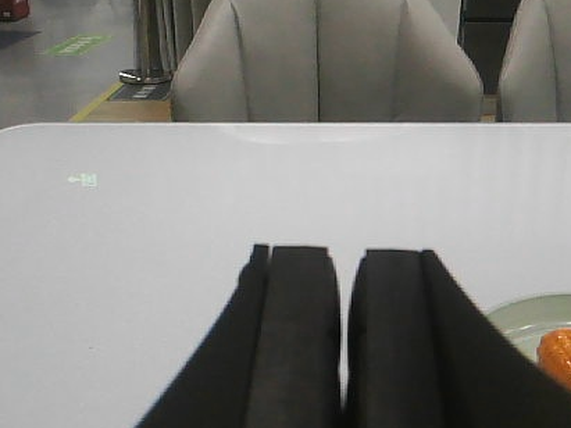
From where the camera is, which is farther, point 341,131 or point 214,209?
point 341,131

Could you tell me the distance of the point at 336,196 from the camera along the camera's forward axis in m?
0.654

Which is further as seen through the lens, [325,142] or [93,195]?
[325,142]

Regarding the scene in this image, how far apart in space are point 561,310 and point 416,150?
0.354 metres

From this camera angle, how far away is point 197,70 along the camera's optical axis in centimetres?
101.6

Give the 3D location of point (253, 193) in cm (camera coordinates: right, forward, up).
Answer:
(-3.1, 66.5, 2.0)

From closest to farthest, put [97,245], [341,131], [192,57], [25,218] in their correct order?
1. [97,245]
2. [25,218]
3. [341,131]
4. [192,57]

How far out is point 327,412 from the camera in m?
0.080

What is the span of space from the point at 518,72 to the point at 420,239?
58.6 cm

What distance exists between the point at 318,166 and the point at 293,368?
643 millimetres

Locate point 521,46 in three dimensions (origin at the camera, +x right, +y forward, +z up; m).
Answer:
(0.381, 1.057, 0.269)

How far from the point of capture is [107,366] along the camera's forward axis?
43.7 centimetres

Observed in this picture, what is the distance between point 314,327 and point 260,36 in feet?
3.390

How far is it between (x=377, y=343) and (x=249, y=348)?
0.017 meters

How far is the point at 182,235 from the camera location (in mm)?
589

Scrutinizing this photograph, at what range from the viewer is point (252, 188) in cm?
67.5

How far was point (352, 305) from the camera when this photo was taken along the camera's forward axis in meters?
0.107

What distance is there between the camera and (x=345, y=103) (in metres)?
1.128

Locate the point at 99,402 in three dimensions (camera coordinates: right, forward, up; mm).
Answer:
(-103, 410, -104)

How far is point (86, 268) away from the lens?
54.4cm

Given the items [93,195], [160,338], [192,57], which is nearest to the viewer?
[160,338]

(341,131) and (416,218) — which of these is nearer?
(416,218)

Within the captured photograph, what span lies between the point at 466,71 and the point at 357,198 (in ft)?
1.571
